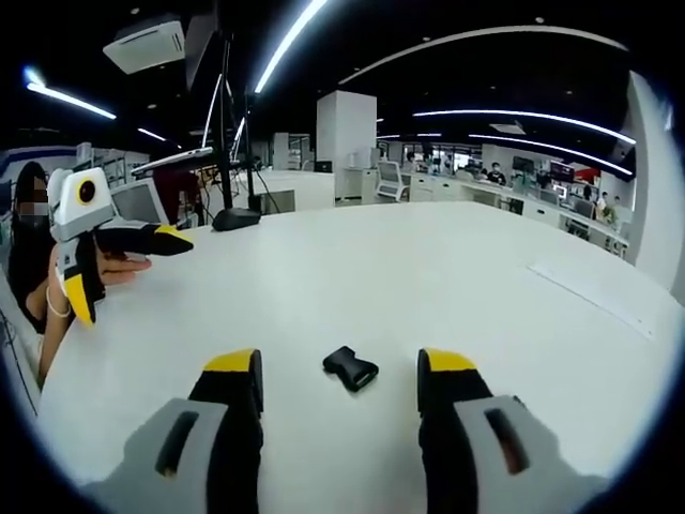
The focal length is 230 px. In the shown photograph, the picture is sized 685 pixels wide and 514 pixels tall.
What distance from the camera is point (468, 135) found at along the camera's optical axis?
445.7 centimetres

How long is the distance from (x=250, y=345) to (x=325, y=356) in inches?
2.21

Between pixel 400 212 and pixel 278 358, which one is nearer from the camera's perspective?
pixel 278 358

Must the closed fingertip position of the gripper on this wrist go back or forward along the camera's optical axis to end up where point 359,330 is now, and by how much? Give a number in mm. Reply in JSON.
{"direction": "forward", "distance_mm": 40}

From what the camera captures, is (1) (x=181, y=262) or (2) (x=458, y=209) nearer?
(1) (x=181, y=262)

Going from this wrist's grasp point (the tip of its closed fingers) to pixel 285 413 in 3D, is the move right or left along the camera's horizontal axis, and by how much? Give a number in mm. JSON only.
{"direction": "left", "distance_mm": 43}

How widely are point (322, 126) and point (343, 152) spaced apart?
94.7 centimetres

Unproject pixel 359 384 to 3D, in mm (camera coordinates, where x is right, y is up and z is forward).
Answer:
(10, -75, 115)

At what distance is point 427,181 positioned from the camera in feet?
8.844

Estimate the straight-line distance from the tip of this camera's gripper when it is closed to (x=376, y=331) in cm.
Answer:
4.1

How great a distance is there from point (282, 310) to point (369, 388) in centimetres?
10.4

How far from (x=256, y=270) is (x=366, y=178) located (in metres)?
3.854

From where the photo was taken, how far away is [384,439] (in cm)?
8.5

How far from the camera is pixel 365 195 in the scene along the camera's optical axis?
390.8 centimetres

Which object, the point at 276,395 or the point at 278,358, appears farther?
the point at 278,358

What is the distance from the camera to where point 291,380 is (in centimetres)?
12.1

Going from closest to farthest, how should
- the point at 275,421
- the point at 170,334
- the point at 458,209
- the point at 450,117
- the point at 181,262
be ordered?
the point at 275,421 < the point at 170,334 < the point at 181,262 < the point at 458,209 < the point at 450,117

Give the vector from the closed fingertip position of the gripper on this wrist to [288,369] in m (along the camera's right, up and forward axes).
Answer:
(-0.046, -0.019, 0.002)

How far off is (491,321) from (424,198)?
9.489 ft

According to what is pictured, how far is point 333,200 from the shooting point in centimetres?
215.4

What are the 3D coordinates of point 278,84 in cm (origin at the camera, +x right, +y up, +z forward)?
(-136.9, 370.5, 368.1)

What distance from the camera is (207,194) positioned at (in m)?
1.529

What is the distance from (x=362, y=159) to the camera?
4.334m

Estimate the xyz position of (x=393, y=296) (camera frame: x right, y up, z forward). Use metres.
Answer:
(0.049, -0.039, 0.211)

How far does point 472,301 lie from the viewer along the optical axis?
197mm

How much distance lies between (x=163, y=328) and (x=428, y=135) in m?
6.060

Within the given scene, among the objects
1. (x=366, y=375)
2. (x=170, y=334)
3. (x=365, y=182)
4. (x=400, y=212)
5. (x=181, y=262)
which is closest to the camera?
(x=366, y=375)
